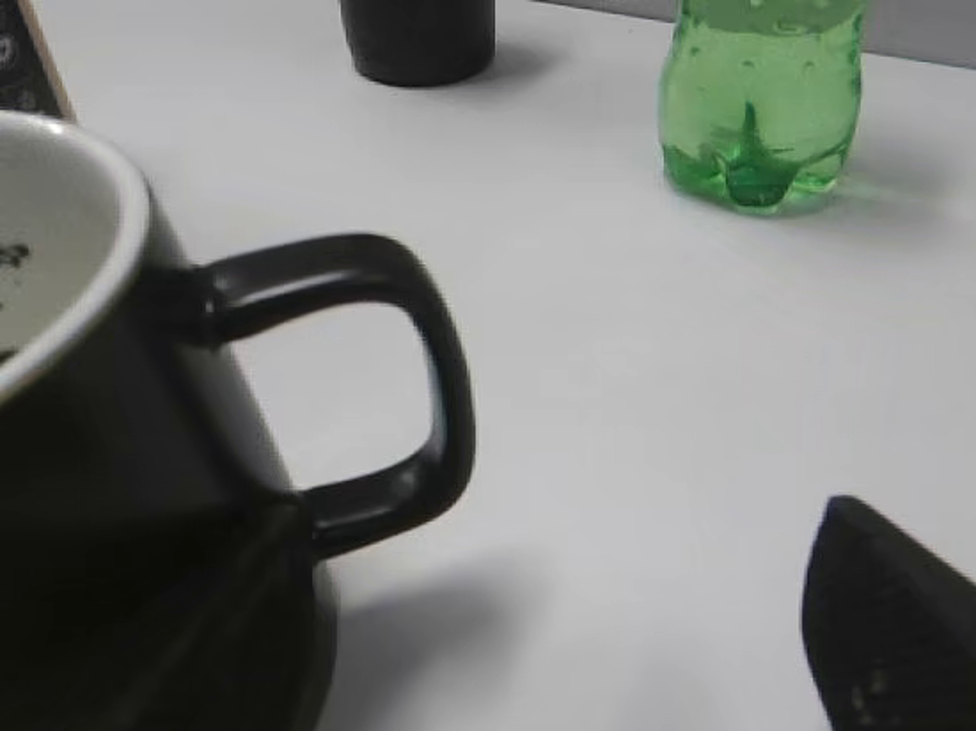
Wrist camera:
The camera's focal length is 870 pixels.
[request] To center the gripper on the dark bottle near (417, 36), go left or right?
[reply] Left for the dark bottle near (417, 36).
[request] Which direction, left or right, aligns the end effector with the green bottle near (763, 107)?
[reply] Should be right.
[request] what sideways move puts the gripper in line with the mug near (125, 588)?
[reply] 48 mm to the left, more or less.
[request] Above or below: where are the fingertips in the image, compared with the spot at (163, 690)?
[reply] The fingertips appear above the spot at (163, 690) in the image.
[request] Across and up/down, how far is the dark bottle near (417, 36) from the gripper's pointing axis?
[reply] In the gripper frame, pointing the fingers straight at the dark bottle near (417, 36) calls for a shift of 50 mm to the left and 59 mm up.
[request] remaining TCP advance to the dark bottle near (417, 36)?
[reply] I'd say 260 mm.
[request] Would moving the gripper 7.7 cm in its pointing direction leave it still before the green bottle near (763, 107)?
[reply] yep
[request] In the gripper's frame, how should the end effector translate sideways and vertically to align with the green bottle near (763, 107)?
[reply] Shift 61 mm to the right and 44 mm up.
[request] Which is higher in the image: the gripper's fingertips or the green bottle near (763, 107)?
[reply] The green bottle near (763, 107) is higher in the image.
